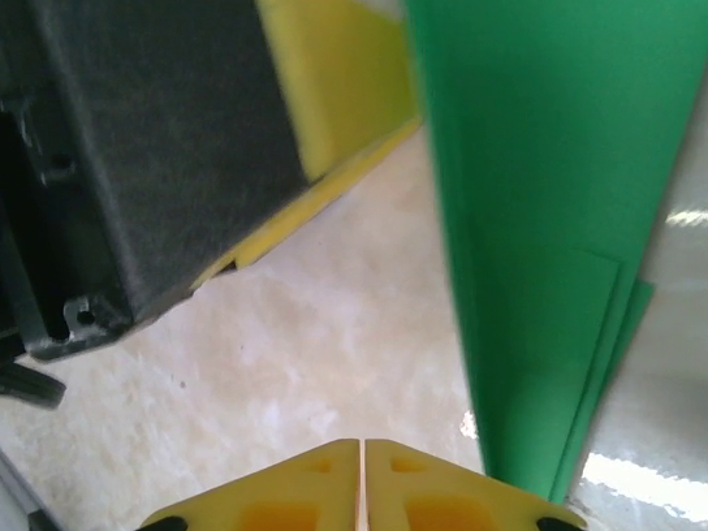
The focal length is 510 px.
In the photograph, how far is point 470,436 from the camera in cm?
13.3

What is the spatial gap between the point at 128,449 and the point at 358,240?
22.5 centimetres

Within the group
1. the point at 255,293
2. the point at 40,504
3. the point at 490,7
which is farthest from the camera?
the point at 40,504

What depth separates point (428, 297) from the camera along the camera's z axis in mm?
138

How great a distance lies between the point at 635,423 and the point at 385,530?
7.1cm

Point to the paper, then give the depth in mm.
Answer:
[555,147], 110 mm

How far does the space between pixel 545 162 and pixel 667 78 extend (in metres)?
0.027

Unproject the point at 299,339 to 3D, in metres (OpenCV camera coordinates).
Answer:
(-0.019, 0.025, 0.177)

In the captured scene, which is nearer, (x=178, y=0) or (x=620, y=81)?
(x=178, y=0)

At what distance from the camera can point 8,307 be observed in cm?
8.0

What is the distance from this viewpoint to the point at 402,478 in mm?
73

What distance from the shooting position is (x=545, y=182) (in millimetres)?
112

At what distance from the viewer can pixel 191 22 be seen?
0.068m

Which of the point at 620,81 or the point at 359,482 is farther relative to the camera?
the point at 620,81

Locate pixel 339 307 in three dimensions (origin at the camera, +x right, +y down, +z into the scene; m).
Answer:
(-0.005, 0.013, 0.162)

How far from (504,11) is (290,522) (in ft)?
0.360

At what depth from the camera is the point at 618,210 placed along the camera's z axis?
0.337ft

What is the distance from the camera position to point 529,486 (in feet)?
0.402
